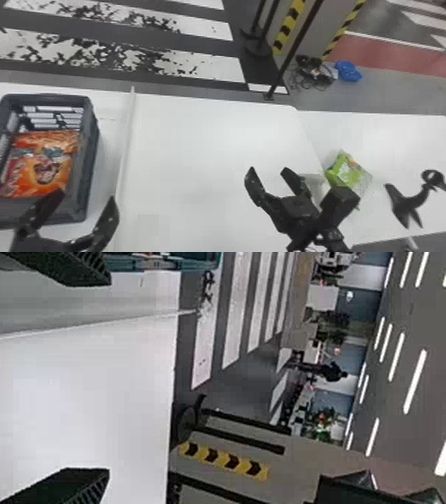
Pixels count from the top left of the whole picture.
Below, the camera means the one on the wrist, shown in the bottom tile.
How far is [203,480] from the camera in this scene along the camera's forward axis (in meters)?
2.812

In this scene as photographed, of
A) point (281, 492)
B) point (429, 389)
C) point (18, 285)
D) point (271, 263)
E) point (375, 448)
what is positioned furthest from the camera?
point (375, 448)

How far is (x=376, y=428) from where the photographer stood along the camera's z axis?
8.367 m

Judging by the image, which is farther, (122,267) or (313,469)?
(313,469)

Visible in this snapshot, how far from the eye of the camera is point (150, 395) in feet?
2.163

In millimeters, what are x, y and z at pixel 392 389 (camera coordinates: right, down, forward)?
(4153, 286, 7608)

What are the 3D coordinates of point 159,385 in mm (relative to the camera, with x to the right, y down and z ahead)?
(-136, 16, 685)

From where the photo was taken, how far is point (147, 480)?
72.6cm

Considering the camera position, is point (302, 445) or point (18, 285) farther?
point (302, 445)

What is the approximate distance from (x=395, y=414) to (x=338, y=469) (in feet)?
16.303

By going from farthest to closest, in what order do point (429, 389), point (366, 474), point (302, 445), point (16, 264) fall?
point (429, 389)
point (302, 445)
point (366, 474)
point (16, 264)

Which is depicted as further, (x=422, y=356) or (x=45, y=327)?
(x=422, y=356)

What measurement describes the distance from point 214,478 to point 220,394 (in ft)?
3.564

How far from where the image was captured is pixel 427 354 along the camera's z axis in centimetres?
554.8

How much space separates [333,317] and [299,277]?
8697mm

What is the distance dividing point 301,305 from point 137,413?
22.784 ft

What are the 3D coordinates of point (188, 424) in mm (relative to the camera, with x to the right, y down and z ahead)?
(-293, 404, 2745)

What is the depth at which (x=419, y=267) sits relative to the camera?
7867 mm

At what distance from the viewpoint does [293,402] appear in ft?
36.383

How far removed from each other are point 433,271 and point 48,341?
7.946 meters

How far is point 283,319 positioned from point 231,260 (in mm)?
3706

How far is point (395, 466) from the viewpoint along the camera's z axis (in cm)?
284.9

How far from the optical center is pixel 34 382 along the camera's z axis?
396 mm
